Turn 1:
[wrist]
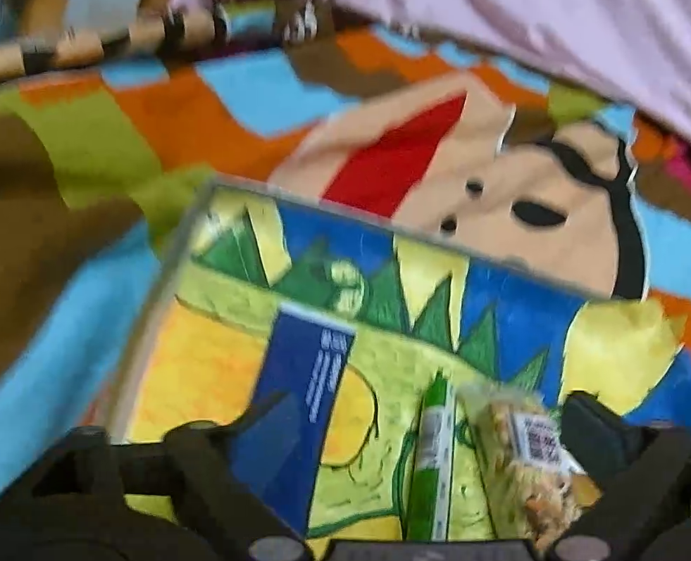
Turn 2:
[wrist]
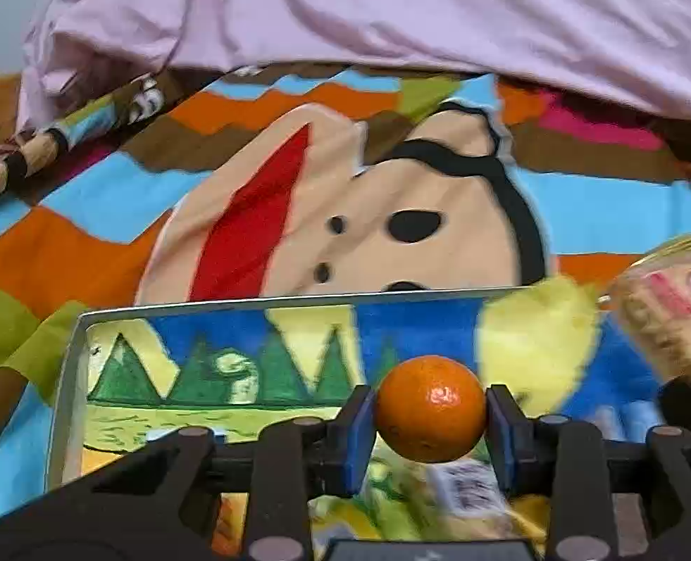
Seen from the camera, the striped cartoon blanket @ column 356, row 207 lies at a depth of 38.0 cm.
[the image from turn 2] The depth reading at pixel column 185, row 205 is 35.6 cm.
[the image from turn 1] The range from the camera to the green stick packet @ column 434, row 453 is 22.6 cm.
